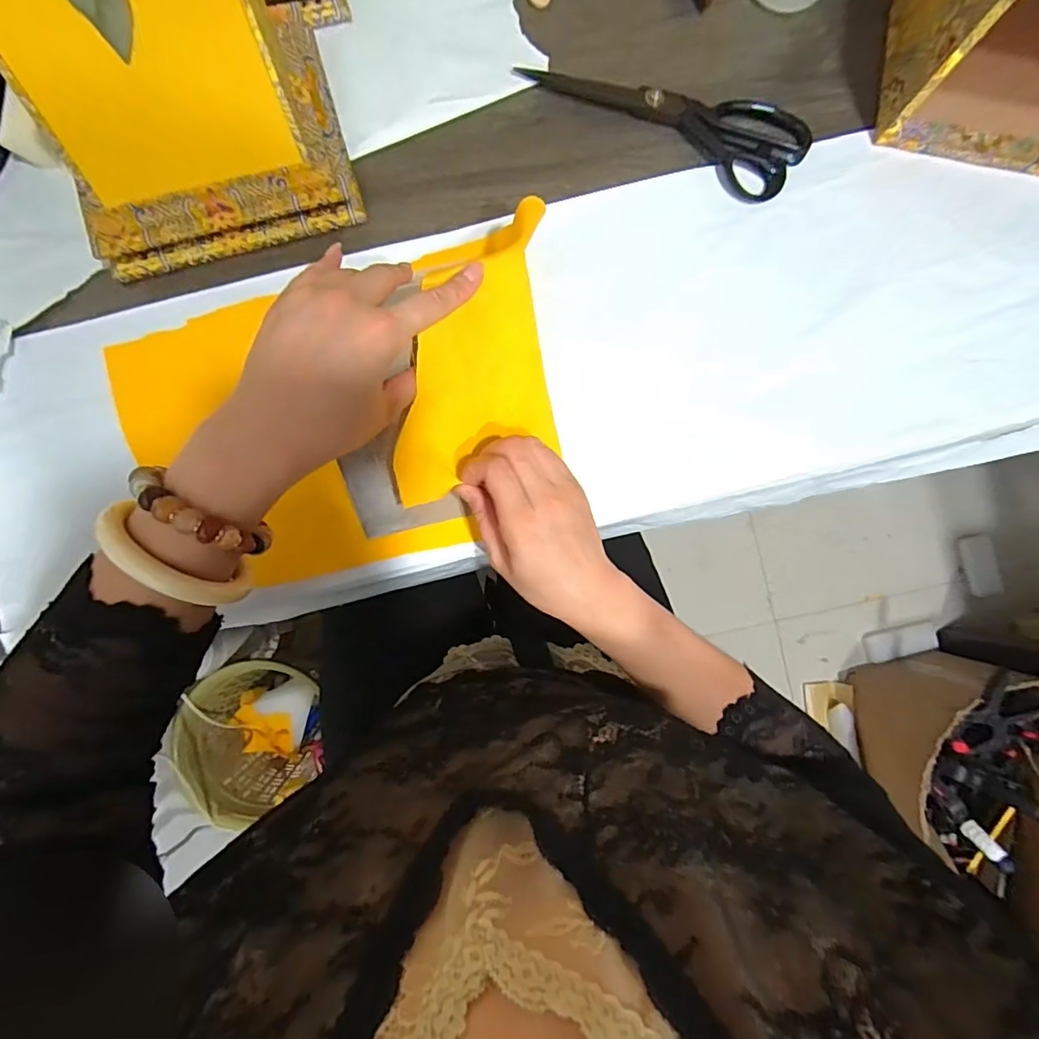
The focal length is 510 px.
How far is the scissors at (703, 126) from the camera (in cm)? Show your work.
Opposite edges: (524, 68), (766, 201)
Real size across the view ≈ 22.9 cm
Size in pixels = √((766 − 524)² + (201 − 68)²) = 276 px
Distance = focal length × real size ÷ size in pixels = 510 × 22.9 ÷ 276 = 42.3 cm
